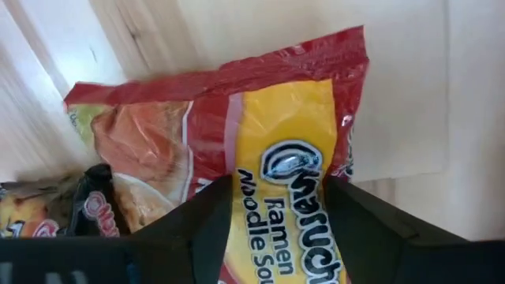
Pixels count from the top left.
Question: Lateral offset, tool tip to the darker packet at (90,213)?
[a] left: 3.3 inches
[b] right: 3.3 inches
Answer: a

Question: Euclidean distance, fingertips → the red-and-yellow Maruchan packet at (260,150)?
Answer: 1.1 inches

